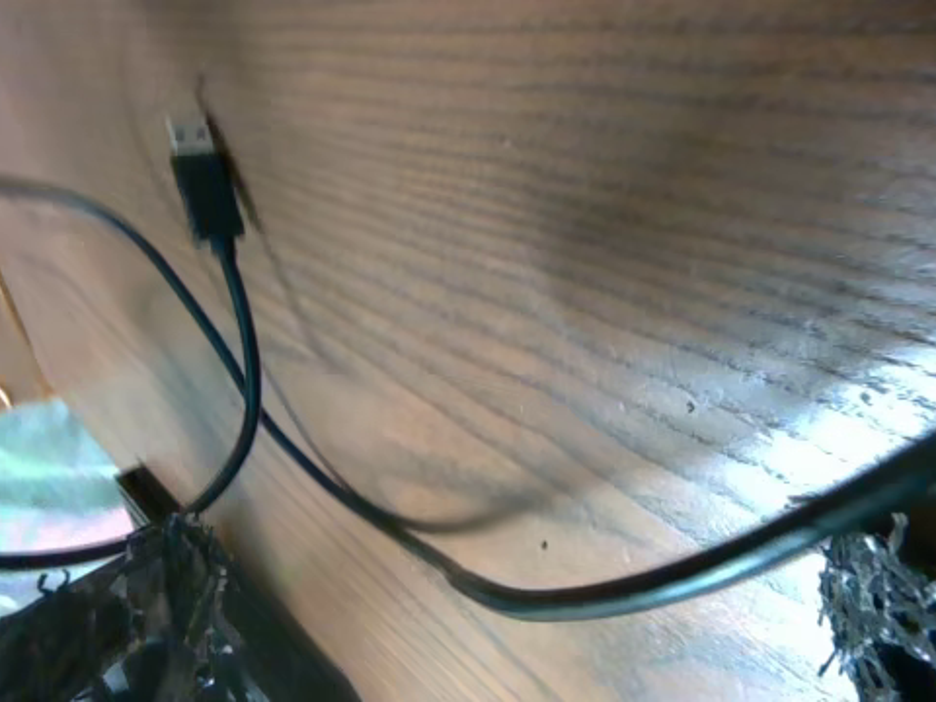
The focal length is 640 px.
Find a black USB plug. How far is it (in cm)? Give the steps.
Pixel: (197, 162)
Edges: (186, 121), (223, 250)
Span in pixels = √((223 - 186)² + (250 - 121)²) = 134 px
True span ≈ 4.4 cm
Depth = focal length × true span / span in pixels = 640 × 4.4 / 134 = 21.0 cm
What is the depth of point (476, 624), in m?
0.189
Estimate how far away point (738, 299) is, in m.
0.093
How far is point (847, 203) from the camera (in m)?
0.078
